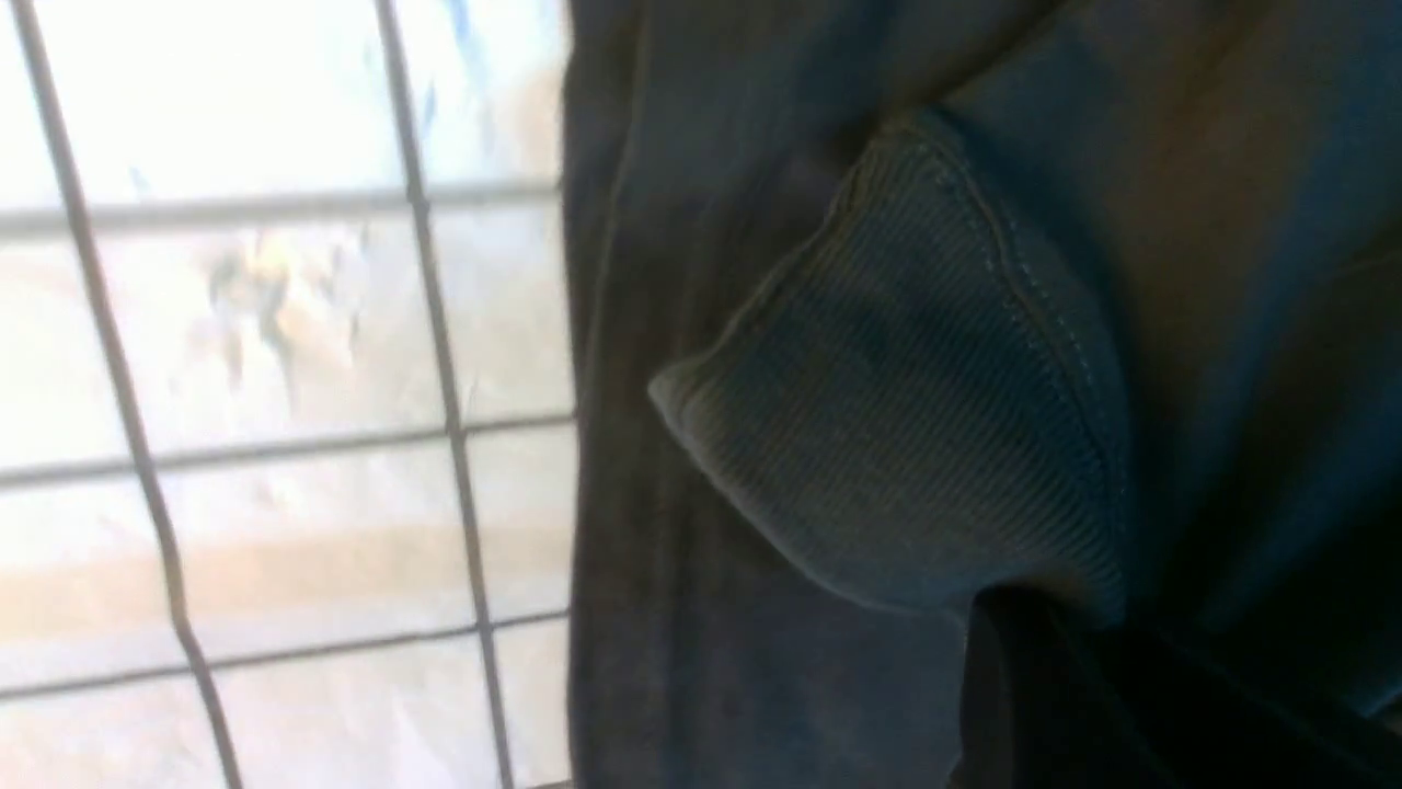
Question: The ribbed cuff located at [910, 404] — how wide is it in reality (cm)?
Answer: about 6.2 cm

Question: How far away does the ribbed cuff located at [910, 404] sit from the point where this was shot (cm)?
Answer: about 13.7 cm

